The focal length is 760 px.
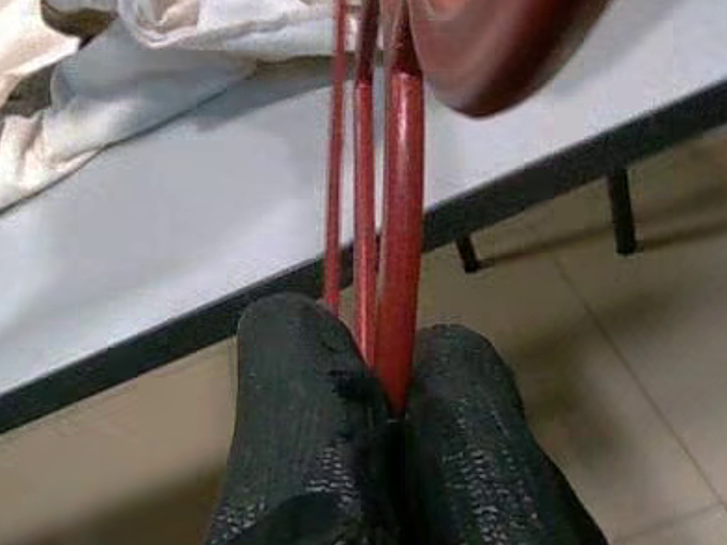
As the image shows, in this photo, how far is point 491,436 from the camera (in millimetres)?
67

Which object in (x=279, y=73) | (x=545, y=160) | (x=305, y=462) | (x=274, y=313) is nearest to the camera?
(x=305, y=462)

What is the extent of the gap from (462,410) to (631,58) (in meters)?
0.209

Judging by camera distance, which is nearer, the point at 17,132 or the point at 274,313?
the point at 274,313

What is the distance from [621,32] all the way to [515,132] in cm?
5.5

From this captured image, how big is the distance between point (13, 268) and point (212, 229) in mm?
91

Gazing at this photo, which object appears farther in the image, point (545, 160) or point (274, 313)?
point (545, 160)

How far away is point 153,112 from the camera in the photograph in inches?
12.99

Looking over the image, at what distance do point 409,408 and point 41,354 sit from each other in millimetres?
201

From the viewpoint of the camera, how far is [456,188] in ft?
0.754

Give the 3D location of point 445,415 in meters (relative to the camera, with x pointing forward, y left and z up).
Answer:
(0.070, -0.008, -0.013)

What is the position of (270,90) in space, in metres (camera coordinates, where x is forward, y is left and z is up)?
(0.312, 0.039, 0.076)

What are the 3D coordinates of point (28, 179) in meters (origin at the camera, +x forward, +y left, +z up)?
(0.332, 0.153, 0.042)

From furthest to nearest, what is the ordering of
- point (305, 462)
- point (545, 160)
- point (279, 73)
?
point (279, 73), point (545, 160), point (305, 462)

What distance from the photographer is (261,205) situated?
26.0 cm

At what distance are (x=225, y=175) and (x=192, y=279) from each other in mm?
54

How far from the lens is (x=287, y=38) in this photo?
29.6cm

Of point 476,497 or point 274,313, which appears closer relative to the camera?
point 476,497

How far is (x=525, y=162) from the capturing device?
22.8 cm

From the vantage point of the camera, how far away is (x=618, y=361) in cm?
103.3

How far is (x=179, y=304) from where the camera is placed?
0.776ft

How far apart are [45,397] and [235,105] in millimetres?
146

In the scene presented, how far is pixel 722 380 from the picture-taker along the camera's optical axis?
966mm
